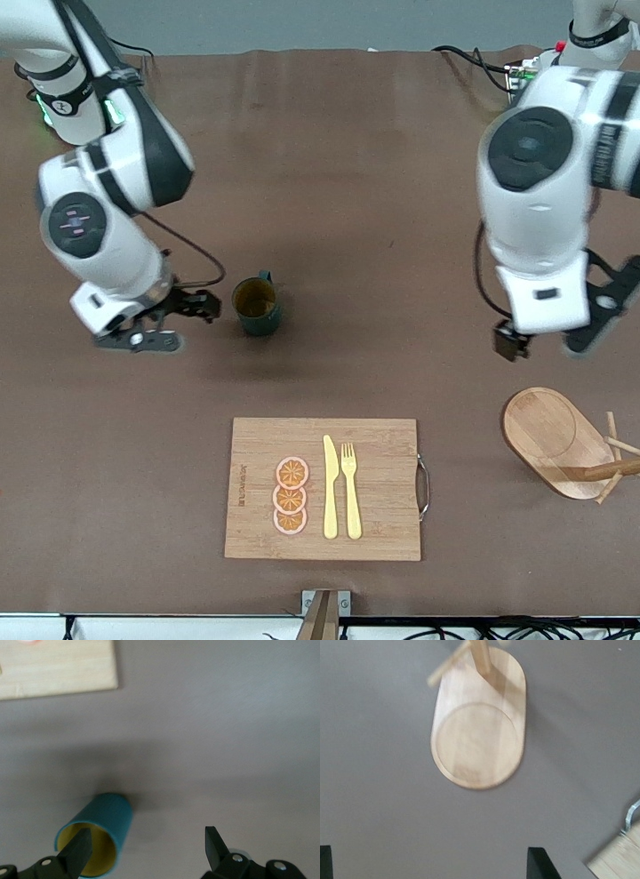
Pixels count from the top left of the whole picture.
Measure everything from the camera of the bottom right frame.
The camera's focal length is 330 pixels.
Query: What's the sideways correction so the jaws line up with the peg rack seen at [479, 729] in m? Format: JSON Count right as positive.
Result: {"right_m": 0.054}
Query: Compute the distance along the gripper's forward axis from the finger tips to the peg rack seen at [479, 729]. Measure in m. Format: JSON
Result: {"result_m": 0.340}
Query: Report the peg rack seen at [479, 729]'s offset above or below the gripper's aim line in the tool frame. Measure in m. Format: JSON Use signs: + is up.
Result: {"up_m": 0.050}
